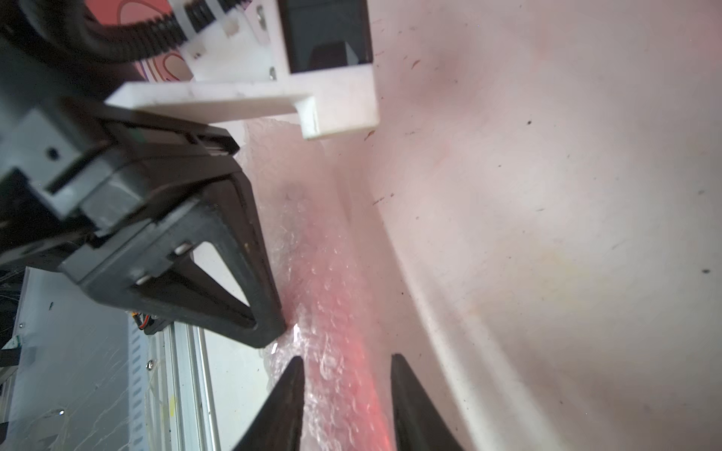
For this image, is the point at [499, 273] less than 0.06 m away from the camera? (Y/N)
N.
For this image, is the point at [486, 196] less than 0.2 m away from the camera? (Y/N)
Y.
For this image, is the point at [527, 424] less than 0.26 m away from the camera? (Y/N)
Y.
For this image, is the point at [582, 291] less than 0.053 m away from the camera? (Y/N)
N.
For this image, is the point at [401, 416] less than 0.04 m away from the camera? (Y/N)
N.
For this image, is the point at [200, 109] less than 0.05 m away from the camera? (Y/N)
N.
